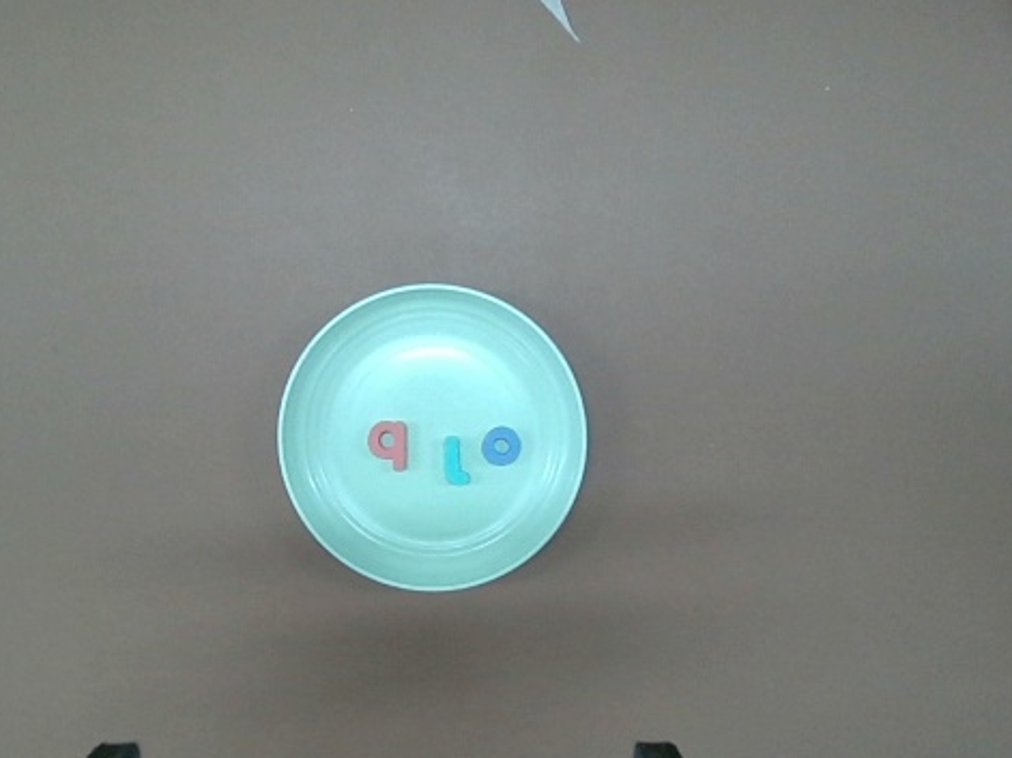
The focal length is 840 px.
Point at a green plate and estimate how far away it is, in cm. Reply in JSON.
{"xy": [432, 436], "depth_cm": 55.0}
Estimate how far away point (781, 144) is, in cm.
53.0
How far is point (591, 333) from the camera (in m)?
0.546
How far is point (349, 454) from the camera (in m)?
0.550
